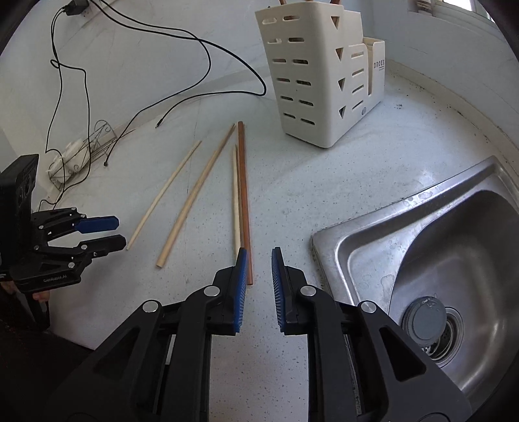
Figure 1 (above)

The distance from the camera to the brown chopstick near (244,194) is 20.5 centimetres.
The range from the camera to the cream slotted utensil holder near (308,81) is 16.5 centimetres.
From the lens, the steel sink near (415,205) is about 14.6 centimetres away.
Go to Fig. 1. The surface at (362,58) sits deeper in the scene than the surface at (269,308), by 3.6 centimetres.
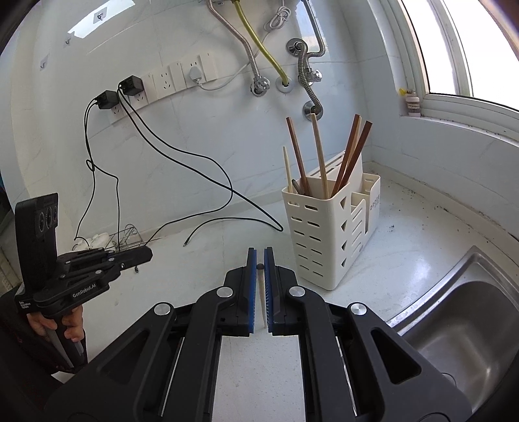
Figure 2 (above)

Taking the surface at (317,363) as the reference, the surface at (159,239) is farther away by 54.9 centimetres.
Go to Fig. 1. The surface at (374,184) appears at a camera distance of 17.8 centimetres.
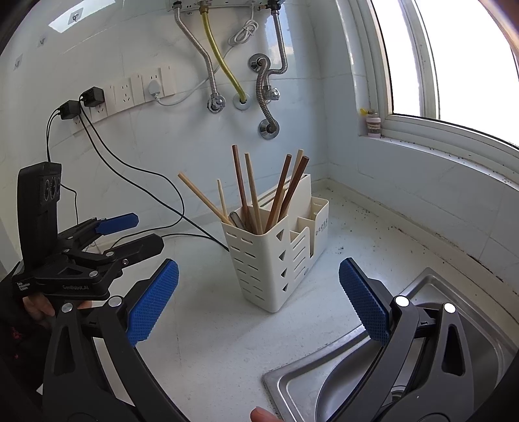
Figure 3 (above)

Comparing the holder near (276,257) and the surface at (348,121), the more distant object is the surface at (348,121).
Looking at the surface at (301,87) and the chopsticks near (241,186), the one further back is the surface at (301,87).
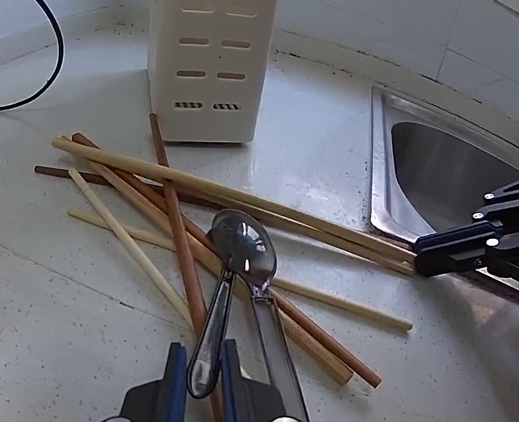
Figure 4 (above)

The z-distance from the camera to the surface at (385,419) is 14.1 centimetres.
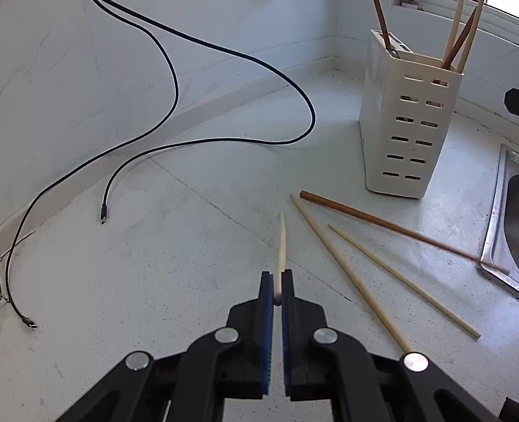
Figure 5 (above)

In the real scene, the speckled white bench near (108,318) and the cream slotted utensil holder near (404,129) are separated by 35.0 centimetres, point to point.
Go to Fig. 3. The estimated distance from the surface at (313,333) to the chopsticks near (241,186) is 25.5 centimetres.
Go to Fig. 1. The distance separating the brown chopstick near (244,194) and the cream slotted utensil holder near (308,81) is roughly 13.4 centimetres.
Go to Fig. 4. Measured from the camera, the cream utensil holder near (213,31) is 23.3 centimetres away.
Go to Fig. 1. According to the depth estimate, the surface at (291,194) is 19.5 centimetres from the camera.
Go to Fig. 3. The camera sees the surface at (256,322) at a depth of 28.9 centimetres.
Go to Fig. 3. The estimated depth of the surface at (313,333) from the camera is 25.2 centimetres.
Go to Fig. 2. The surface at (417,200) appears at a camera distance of 41.5 centimetres.
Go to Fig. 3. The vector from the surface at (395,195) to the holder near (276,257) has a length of 39.4 centimetres.
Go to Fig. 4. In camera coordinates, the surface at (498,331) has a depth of 19.9 centimetres.
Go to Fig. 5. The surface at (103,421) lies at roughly 4.9 centimetres from the camera.
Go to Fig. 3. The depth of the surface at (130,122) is 42.3 centimetres.
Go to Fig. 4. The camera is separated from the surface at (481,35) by 51.1 centimetres.
